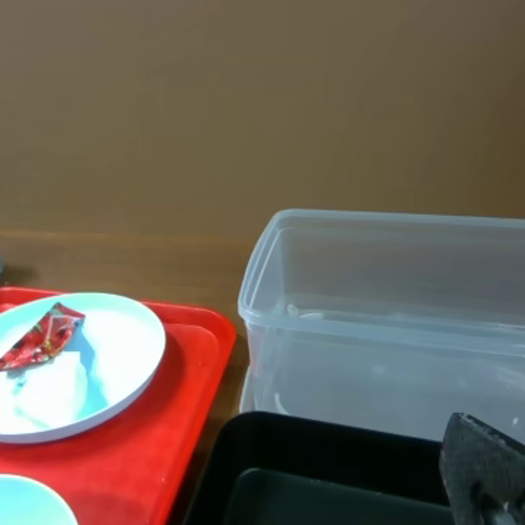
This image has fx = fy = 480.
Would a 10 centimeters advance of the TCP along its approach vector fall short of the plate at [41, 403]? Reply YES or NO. YES
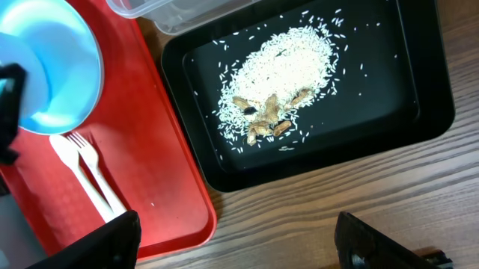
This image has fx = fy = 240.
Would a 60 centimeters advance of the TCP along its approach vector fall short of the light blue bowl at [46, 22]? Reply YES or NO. NO
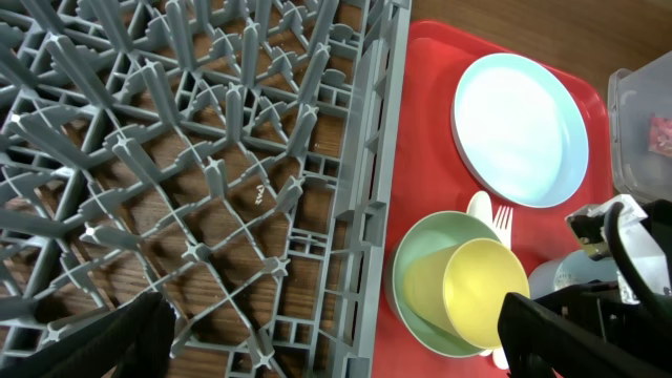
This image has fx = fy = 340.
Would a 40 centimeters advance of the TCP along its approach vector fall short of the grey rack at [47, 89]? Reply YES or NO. NO
